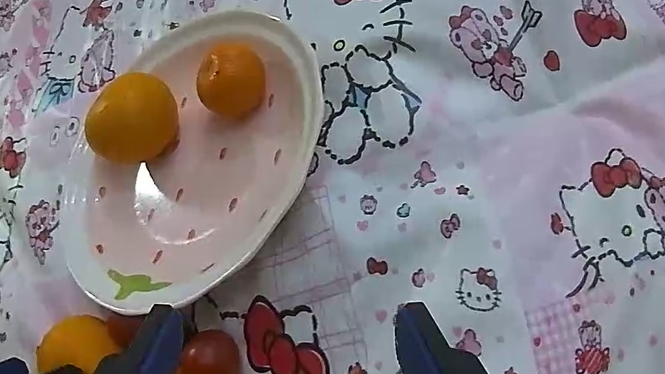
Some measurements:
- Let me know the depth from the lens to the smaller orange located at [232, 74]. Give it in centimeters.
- approx. 23.7 cm
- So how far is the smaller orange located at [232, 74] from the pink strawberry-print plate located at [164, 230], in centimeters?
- approx. 10.1 cm
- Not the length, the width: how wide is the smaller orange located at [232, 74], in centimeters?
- approx. 4.0 cm
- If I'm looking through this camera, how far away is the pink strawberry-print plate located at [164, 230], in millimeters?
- approx. 260 mm
